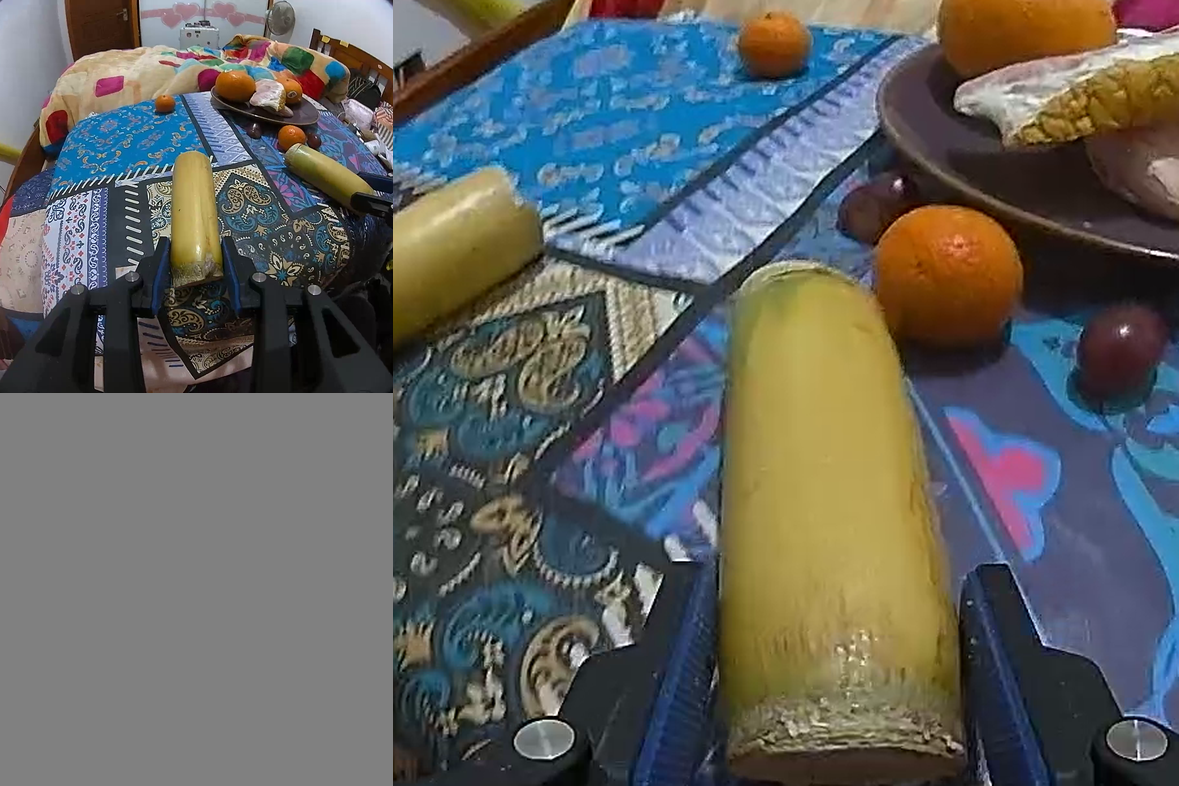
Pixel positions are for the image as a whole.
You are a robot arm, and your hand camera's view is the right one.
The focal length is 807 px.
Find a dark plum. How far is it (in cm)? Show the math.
Pixel: (1123, 354)
Edges: (1100, 409), (1136, 304)
Size in pixels = sqrt((1136 - 1100)**2 + (409 - 304)**2) = 111 px
Physical size ~ 2.6 cm
Depth = focal length * physical size / size in pixels = 807 * 2.6 / 111 = 18.9 cm
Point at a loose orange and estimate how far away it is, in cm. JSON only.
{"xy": [950, 276], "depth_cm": 18.3}
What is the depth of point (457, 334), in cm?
21.8
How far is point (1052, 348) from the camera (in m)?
0.197
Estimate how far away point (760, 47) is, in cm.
33.4
